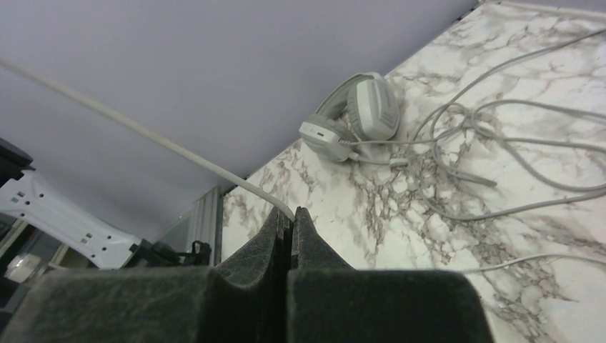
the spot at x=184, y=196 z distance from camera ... 81cm
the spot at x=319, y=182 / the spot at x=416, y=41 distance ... 41cm
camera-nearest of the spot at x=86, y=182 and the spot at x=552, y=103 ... The spot at x=552, y=103
